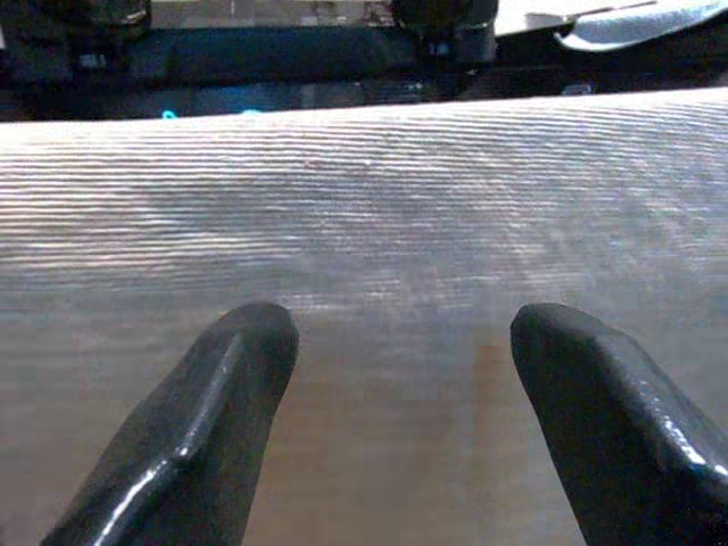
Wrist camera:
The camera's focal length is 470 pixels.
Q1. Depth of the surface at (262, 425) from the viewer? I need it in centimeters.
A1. 8.6 centimeters

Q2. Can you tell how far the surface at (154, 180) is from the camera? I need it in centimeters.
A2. 9.7 centimeters

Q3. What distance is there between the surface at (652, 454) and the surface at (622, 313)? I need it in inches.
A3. 2.9 inches

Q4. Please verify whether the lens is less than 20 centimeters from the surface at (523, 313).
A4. yes

